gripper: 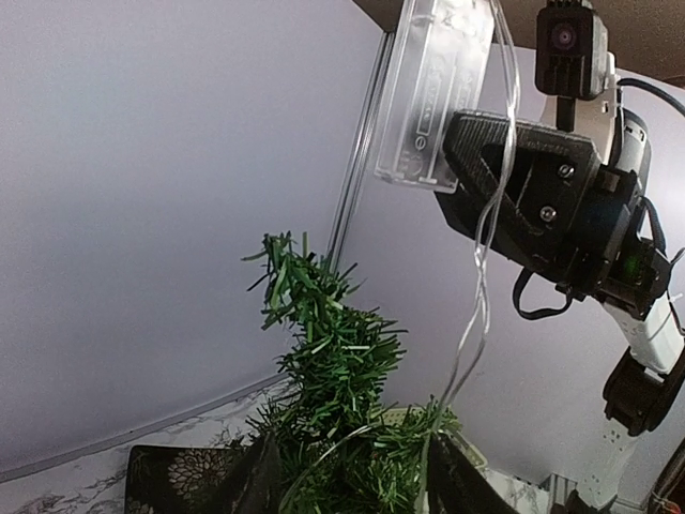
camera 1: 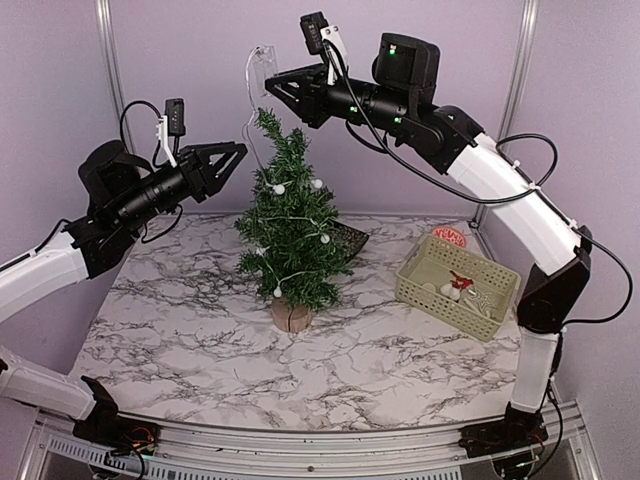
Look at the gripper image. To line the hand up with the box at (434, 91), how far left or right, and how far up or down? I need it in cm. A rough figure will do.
right by 3, up by 9
